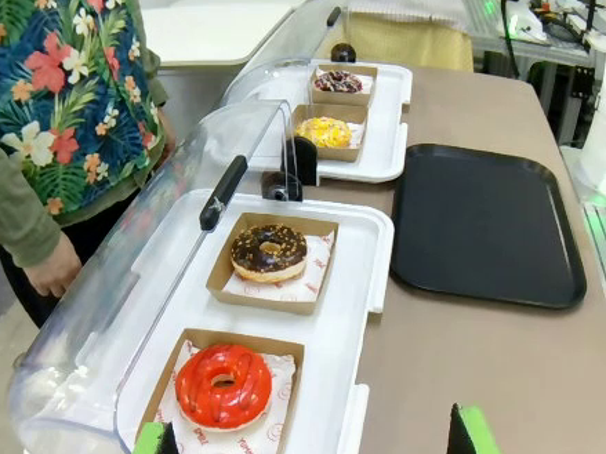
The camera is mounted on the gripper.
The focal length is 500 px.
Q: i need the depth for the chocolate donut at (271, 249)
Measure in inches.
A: That's 23.8in.
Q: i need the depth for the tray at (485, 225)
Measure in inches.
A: That's 26.6in.
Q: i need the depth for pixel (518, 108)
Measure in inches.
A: That's 38.2in.
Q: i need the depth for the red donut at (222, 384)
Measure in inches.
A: That's 17.9in.
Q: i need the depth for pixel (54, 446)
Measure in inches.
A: That's 13.7in.
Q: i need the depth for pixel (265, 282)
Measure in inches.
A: That's 22.8in.
